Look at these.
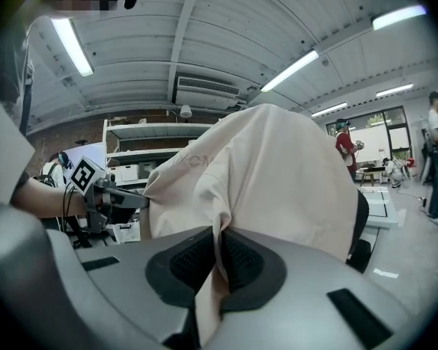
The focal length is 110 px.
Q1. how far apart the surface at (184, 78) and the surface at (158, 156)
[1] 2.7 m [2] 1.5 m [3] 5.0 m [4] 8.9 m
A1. 2

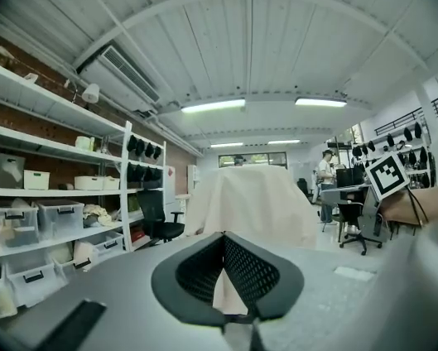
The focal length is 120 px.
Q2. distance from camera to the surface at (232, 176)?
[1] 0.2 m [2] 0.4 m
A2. 2

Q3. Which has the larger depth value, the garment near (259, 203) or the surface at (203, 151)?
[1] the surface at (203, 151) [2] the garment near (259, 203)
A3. 1

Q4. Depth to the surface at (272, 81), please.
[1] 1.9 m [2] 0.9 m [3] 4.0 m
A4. 1

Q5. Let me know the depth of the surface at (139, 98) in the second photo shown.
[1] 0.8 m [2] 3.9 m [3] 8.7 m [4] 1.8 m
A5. 4

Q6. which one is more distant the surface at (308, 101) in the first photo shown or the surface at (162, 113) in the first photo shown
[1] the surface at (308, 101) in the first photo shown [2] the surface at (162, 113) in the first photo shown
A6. 1

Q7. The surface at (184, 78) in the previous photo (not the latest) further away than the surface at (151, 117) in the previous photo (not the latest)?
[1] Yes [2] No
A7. 2

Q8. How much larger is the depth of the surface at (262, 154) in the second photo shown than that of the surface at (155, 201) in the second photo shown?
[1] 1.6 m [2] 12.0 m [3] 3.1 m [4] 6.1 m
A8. 3

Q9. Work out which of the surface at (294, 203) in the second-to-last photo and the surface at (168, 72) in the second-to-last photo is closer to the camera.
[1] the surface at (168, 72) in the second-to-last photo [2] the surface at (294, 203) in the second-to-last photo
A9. 2

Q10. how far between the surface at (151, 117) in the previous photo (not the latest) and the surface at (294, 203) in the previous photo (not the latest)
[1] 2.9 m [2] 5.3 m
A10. 1

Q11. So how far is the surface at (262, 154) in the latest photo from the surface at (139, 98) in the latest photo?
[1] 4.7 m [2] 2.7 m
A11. 1

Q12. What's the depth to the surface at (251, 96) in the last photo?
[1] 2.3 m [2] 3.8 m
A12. 1

